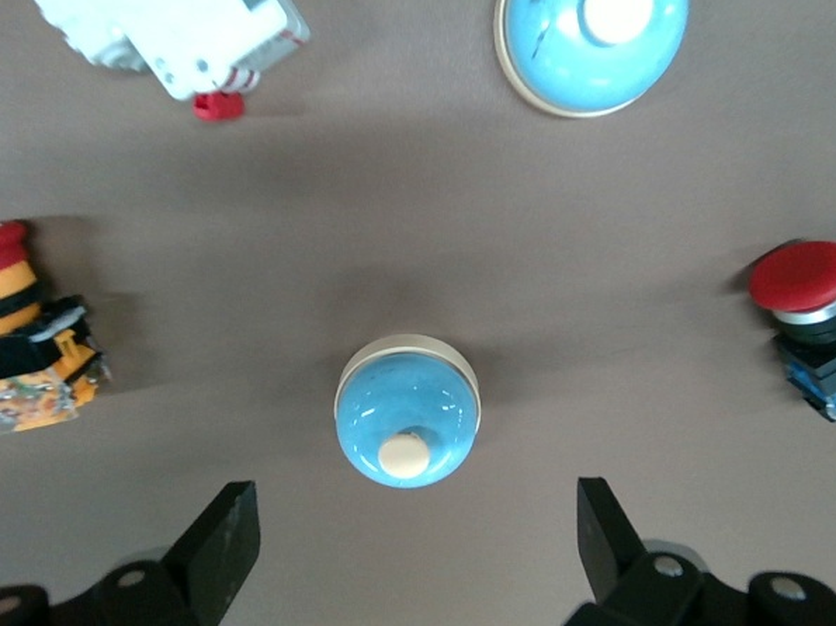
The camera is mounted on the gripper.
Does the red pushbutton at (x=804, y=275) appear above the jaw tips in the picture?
yes
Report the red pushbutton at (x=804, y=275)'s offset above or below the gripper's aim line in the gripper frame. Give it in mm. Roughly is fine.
60 up
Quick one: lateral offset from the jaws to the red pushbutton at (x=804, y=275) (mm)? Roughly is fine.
147 to the right
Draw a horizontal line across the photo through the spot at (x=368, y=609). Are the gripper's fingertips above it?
yes
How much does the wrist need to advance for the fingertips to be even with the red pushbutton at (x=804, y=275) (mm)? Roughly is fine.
50
